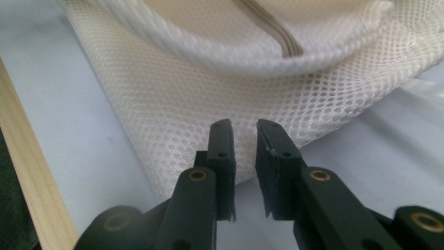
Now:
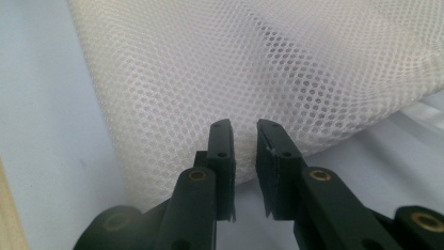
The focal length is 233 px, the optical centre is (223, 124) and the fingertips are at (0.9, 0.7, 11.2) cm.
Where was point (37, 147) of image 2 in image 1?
[69, 129]
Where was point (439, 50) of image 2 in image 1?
[422, 34]
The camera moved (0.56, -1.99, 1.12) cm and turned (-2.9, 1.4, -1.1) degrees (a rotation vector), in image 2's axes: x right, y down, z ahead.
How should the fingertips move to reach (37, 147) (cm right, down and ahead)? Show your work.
Same point in image 1: (69, 129)
Lens distortion: small
Without the rotation = (69, 129) rotated by (2.9, -1.4, 1.1) degrees = (61, 114)
Parallax in y = 114 − 147 = -33 px
Pixels from centre = 114 − 124 = -10 px
Depth = (focal length × move down − pixels from centre × move ahead) ÷ parallax = (233 × (-1.99) − (-10) × 1.12) ÷ (-33) = (-463.67 − (-11.2)) ÷ (-33) = -452.47 ÷ (-33) = 13.7 cm
Right of the camera ≈ -11.1 cm
Down from the camera ≈ 1.4 cm
Offset = (right, down, depth) − fingertips = (-11.1, 1.4, 13.7) − (0.9, 0.7, 11.2) = (-12.0, 0.7, 2.5) cm
Is that point where the fingertips would close? no
